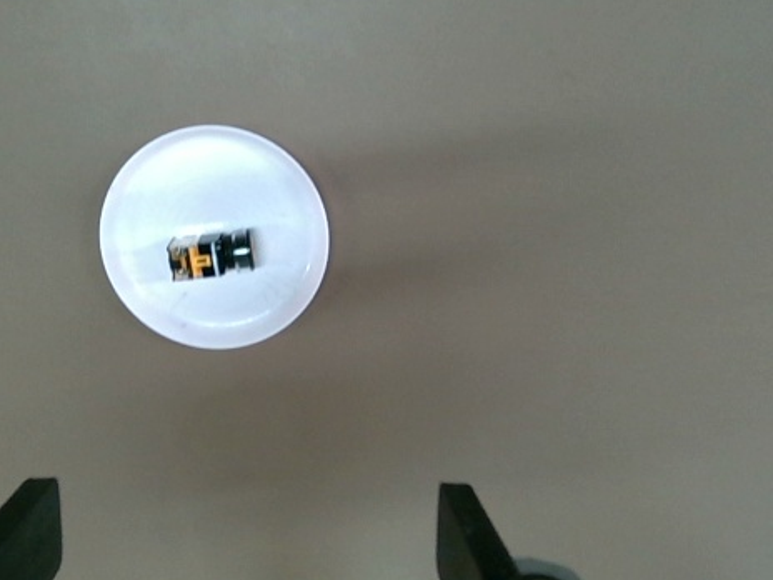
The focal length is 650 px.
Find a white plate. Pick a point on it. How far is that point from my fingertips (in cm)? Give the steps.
Where the fingertips would meet: at (254, 499), depth ~ 16.4 cm
White plate: at (202, 179), depth ~ 51.8 cm
Forward = object depth - fingertip depth = 51.8 - 16.4 = 35.4 cm
Right of the fingertips ~ -6.5 cm
Down from the fingertips ~ -12.8 cm
Total distance = sqrt(forward**2 + right**2 + down**2) = sqrt(35.4**2 + (-6.5)**2 + (-12.8)**2) = 38.2 cm
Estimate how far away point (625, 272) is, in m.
0.544
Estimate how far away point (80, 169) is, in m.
0.521
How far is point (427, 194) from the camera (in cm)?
52.7
